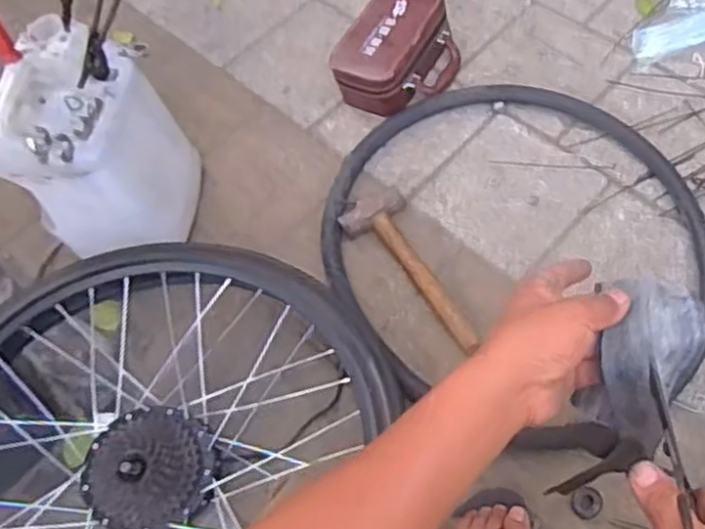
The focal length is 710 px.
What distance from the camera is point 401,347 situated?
3.568 ft

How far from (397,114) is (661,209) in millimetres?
488

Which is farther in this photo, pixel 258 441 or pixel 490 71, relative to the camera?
pixel 490 71

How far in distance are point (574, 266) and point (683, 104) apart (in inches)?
28.21

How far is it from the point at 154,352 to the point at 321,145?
0.43 metres

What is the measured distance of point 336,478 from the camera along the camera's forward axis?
0.44m

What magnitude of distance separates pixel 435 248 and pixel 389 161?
194 mm

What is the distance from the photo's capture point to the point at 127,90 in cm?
108.8

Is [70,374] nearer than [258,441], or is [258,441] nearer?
[258,441]

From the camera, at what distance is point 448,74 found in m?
1.28

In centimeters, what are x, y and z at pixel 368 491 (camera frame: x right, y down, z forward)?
(1.4, 13.6, 43.7)

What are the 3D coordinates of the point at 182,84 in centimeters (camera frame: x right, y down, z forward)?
(-29.5, -33.7, 142.9)

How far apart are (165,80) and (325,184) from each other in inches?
16.54

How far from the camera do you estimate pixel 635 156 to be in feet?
3.59

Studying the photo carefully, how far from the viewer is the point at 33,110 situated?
3.357ft

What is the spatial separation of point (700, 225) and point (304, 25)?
864 millimetres

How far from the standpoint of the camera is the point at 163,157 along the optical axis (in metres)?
1.14

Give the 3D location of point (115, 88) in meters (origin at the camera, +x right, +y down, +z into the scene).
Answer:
(-0.308, -0.244, 1.080)

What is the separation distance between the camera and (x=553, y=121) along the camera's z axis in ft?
3.86

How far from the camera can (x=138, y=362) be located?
1.16 metres
